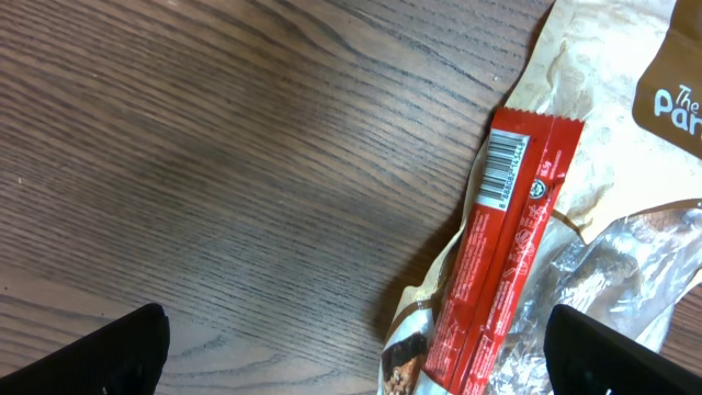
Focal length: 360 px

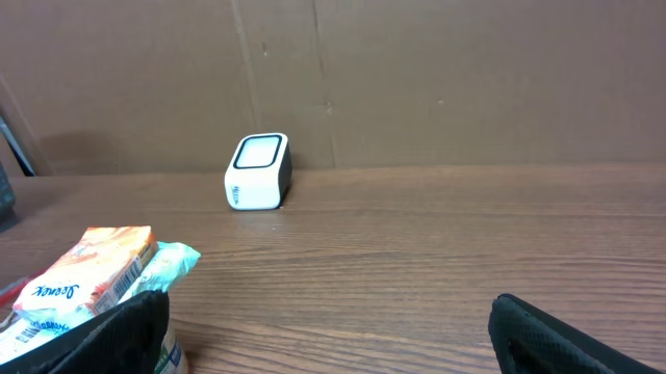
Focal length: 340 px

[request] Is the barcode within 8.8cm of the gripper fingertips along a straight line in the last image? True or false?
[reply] false
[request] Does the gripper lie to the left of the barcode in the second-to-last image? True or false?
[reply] true
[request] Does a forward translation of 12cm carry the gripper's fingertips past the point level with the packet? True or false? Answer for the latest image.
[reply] true
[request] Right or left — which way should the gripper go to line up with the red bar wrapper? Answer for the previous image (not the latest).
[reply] right
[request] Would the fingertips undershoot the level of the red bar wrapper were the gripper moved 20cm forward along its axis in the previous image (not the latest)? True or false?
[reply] false
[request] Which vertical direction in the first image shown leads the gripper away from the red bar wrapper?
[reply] down
